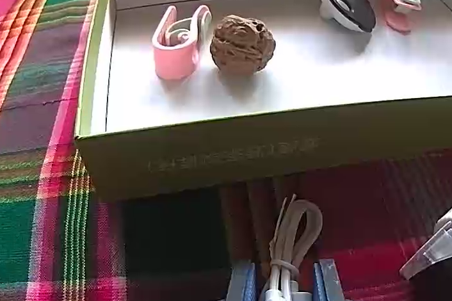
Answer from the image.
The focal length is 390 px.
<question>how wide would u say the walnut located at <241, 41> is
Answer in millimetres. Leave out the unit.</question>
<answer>30</answer>
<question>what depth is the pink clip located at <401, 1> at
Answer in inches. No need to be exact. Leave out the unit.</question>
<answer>9</answer>
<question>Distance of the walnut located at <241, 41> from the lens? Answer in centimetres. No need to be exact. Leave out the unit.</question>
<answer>17</answer>
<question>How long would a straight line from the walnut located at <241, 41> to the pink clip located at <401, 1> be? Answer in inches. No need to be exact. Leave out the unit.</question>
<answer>4</answer>
